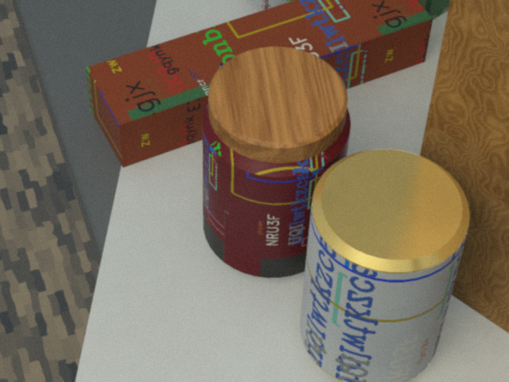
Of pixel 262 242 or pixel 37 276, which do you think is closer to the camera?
pixel 262 242

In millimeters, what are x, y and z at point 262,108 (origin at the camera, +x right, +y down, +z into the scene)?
(4, -41, 624)

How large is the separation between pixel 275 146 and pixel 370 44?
179 millimetres

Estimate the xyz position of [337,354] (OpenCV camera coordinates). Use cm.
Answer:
(4.2, 8.2, 63.5)

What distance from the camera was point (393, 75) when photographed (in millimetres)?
798

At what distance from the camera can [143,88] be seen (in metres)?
0.731

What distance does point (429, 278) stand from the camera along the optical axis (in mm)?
581

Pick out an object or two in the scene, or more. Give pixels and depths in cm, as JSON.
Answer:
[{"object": "jar", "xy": [269, 155], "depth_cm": 61.6}, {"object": "box", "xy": [180, 71], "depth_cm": 74.1}]

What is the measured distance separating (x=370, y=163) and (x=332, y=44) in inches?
6.71

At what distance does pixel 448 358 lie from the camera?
0.667 m

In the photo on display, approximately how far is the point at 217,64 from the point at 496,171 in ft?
0.679

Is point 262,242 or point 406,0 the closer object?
point 262,242

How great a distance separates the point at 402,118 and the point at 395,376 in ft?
0.631

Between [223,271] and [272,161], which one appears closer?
[272,161]

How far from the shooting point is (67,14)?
827mm

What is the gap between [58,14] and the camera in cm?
82.7

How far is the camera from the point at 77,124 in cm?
76.6

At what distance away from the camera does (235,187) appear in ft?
2.095
